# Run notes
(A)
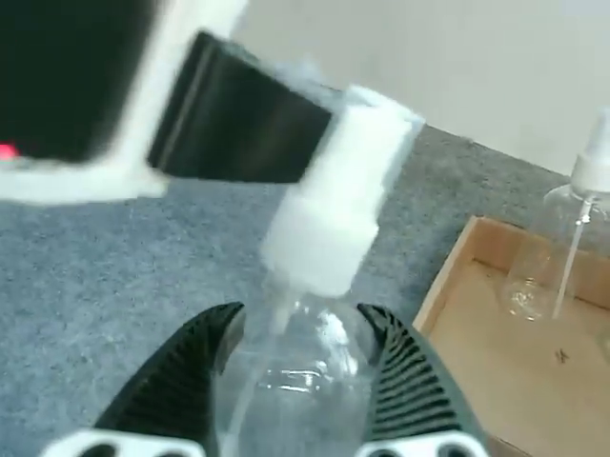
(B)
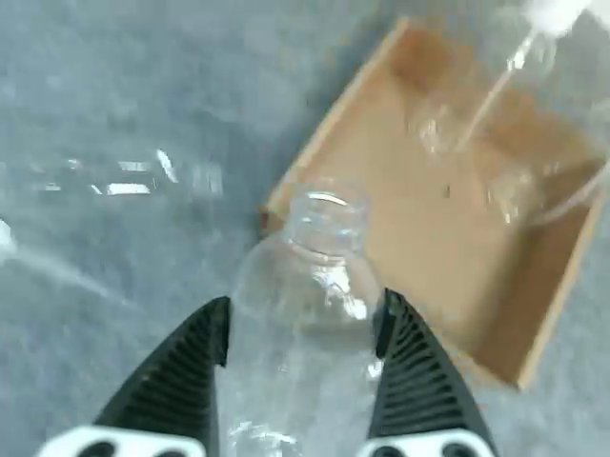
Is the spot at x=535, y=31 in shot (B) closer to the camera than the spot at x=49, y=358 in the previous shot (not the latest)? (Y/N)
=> Y.
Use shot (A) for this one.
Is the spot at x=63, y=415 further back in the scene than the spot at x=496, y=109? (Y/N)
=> N.
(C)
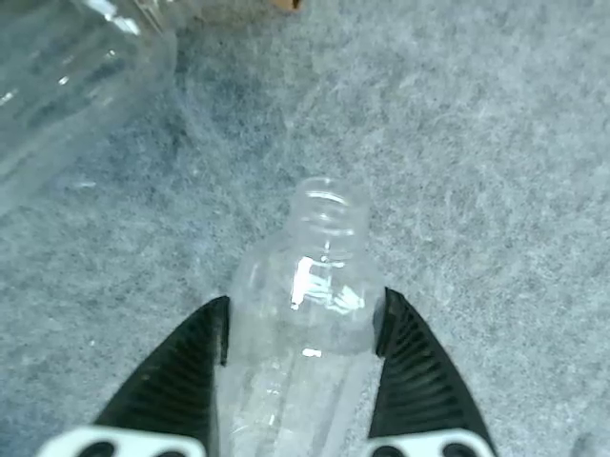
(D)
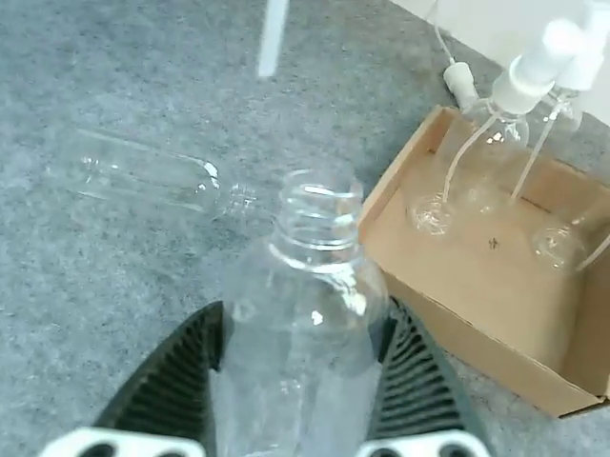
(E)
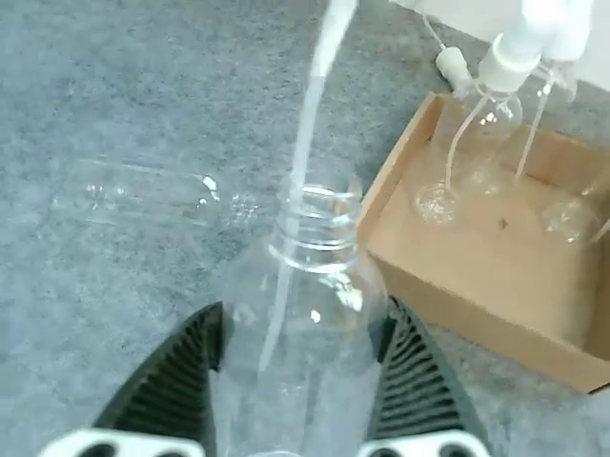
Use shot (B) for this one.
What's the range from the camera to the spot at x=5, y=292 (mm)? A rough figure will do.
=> Approximately 213 millimeters.
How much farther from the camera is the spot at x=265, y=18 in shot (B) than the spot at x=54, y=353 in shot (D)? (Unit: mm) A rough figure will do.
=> 66 millimeters.
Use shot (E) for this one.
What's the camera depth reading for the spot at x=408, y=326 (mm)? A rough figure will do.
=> Approximately 109 millimeters.
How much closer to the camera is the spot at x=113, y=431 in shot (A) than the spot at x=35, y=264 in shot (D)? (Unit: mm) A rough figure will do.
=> 167 millimeters.
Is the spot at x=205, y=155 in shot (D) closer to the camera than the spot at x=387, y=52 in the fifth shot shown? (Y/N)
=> Y.
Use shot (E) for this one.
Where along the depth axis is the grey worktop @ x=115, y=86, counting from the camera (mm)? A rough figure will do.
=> Approximately 358 millimeters.
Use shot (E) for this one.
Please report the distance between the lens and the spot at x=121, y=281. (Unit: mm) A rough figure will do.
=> Approximately 255 millimeters.
